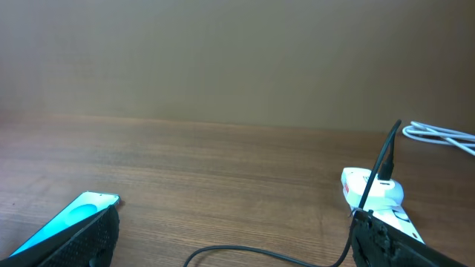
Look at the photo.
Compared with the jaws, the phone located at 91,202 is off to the left.
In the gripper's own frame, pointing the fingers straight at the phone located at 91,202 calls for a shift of 21.7 cm left and 17.3 cm down.
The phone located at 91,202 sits 35.8 cm from the camera.
